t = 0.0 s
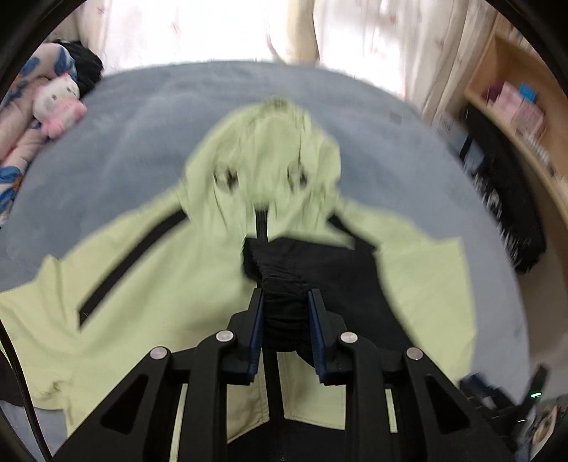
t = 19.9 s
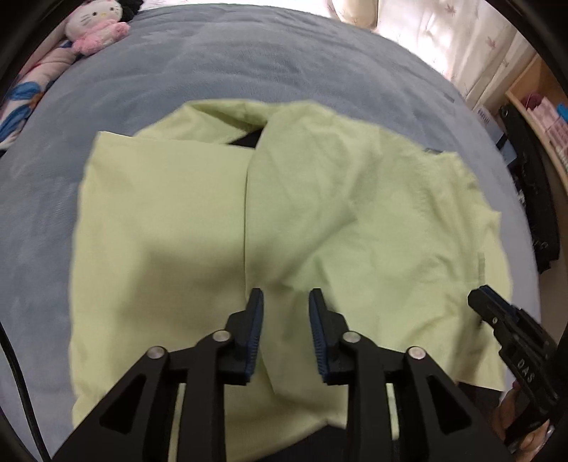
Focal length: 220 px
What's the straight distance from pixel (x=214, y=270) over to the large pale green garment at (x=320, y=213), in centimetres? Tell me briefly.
Around 7.5 cm, point to point.
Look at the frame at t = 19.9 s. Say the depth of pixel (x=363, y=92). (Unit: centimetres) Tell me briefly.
26.6 cm from the camera.
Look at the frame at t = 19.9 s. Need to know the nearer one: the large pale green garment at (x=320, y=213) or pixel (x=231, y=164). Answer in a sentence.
That would be the large pale green garment at (x=320, y=213).
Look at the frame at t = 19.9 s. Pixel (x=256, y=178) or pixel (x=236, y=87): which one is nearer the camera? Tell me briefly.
Pixel (x=256, y=178), by the look of it.
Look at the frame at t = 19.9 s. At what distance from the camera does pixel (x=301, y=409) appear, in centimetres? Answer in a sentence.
It's 10.9 cm away.
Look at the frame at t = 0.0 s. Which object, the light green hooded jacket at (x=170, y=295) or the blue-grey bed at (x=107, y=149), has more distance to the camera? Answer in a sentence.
It would be the blue-grey bed.
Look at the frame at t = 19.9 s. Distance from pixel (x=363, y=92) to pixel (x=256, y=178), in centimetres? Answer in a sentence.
It comes to 26.8 cm.
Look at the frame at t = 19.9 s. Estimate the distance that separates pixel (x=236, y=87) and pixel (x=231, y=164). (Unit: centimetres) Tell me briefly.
~13.1 cm
